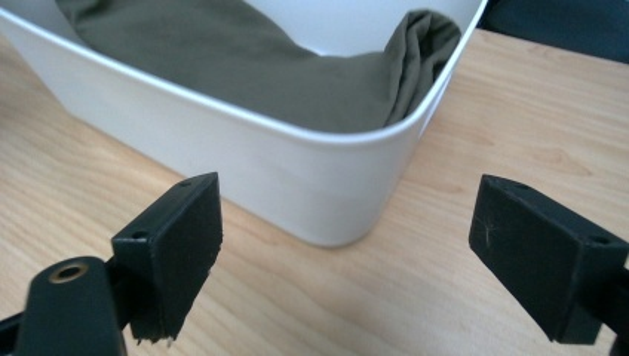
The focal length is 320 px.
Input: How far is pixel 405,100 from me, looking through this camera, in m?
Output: Approximately 0.16 m.
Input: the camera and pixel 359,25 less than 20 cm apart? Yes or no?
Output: No.
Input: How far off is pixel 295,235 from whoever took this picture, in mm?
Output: Approximately 181 mm.
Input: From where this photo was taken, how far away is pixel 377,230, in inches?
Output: Approximately 8 in.
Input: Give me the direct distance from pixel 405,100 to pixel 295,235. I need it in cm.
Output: Approximately 9 cm.
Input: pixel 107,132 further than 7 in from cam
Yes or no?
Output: Yes.
